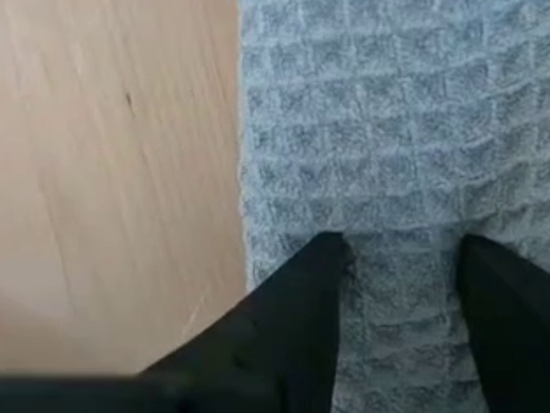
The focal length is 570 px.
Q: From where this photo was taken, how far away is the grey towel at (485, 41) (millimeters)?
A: Roughly 95 mm
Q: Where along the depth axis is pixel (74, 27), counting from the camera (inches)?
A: Roughly 4.6 in
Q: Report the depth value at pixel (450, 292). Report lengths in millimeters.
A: Roughly 103 mm
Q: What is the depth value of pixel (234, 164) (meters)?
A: Roughly 0.111 m
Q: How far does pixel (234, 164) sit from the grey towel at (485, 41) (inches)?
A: Roughly 2.0 in
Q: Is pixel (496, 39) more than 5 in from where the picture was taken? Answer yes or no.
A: No
